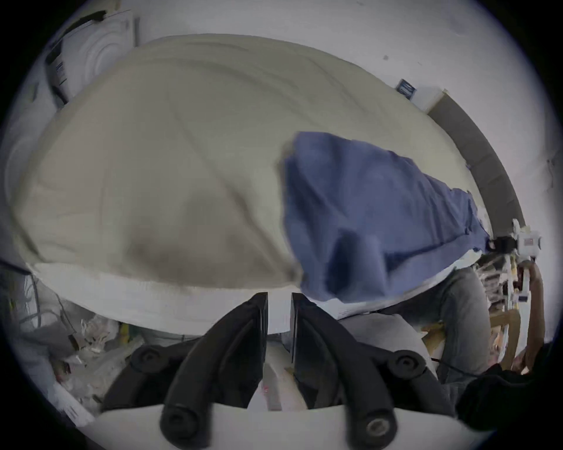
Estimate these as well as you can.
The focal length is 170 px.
Prompt: quick q: the surface at (x=201, y=272) farther from cam than the surface at (x=256, y=161)? Return JSON.
Response: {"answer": false}

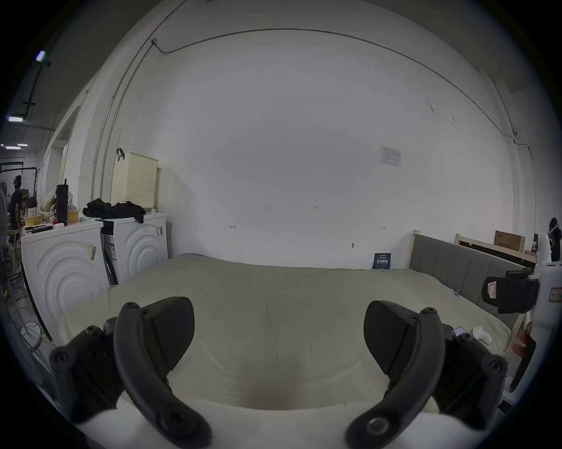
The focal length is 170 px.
Prompt: quick q: the surface at (x=292, y=106) farther from cam than the surface at (x=218, y=290)? Return JSON.
Response: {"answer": true}

